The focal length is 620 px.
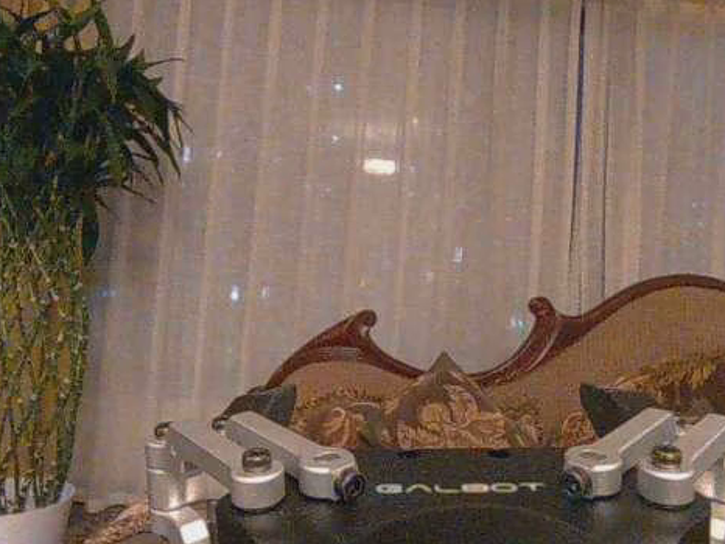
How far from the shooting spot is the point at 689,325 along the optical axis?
1.90m

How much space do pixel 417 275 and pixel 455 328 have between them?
0.895 feet

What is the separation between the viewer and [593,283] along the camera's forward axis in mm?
2603

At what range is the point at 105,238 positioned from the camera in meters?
2.55

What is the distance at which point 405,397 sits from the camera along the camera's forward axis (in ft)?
5.45

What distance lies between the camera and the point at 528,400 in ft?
5.89

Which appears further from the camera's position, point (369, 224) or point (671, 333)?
point (369, 224)

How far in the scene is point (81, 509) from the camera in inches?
98.56

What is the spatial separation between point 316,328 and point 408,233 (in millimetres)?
545

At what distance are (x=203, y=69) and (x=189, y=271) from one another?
83.7 centimetres

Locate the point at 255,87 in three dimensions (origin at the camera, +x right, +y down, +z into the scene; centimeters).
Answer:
(-43.9, -76.5, 256.2)

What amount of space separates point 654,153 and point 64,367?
243.5cm

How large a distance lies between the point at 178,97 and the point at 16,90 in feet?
3.05

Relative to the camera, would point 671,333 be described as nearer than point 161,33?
Yes

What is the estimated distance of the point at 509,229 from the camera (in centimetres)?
256.6

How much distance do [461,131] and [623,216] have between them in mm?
807

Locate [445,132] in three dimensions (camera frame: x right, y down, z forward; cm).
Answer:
(35.3, -58.8, 256.2)

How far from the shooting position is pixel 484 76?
8.427 ft

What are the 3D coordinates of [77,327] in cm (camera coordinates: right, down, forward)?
(-85.4, 16.5, 191.1)

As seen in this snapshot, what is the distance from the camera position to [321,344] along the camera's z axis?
1.95 metres

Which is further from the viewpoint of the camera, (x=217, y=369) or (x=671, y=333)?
(x=217, y=369)
